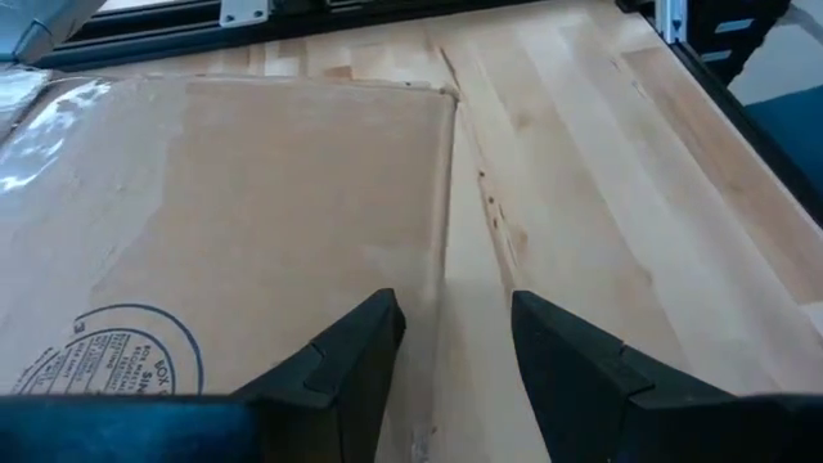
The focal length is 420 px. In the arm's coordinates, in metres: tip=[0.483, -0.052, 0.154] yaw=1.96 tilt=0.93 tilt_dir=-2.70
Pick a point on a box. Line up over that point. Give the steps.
Box: at (221, 201)
Going straight down, the gripper lands at: (451, 417)
Offset right in the picture ≈ -0.076 m
Offset up in the picture ≈ 0.042 m
Picture right, in the arm's axes = (cos(yaw), sin(yaw)) = (cos(1.96), sin(1.96)) = (-0.379, 0.925)
Picture up, in the arm's axes = (-sin(yaw), cos(yaw)) = (-0.925, -0.379)
Move = offset right * picture right + offset up * picture up = -0.076 * (-0.379, 0.925) + 0.042 * (-0.925, -0.379) = (-0.010, -0.086) m
Target = tip + move = (0.483, -0.052) + (-0.010, -0.086) = (0.473, -0.138) m
Distance to move = sqrt((-0.010)^2 + (-0.086)^2) = 0.087 m
Lined up already (within 0.02 m)? 0.087 >= 0.02, so no
